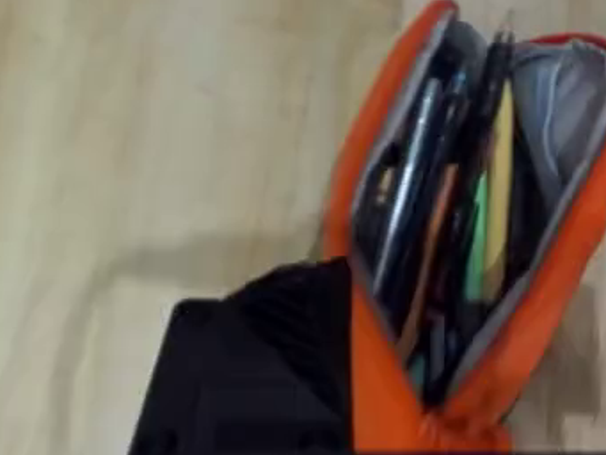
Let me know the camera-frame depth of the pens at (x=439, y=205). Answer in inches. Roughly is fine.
12
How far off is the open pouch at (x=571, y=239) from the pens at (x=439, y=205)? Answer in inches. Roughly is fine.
3
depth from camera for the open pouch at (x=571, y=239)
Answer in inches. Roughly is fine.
10
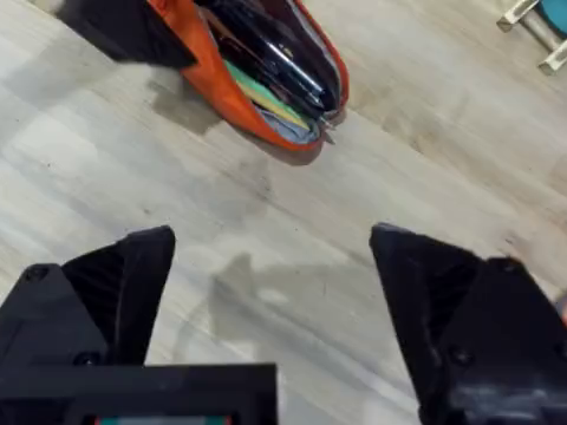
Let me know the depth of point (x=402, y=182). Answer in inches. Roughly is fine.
18
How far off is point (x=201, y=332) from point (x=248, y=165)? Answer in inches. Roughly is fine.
7
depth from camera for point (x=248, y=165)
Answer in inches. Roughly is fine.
18
